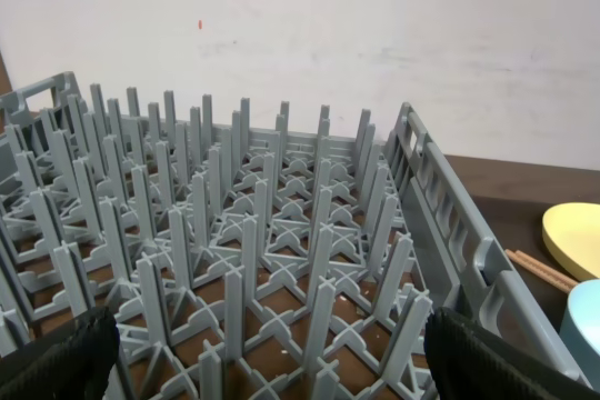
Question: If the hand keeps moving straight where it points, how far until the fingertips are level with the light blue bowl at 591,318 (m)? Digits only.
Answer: 0.140

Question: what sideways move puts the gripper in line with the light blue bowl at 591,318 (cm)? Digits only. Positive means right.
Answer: 25.4

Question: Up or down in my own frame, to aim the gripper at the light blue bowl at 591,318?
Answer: down

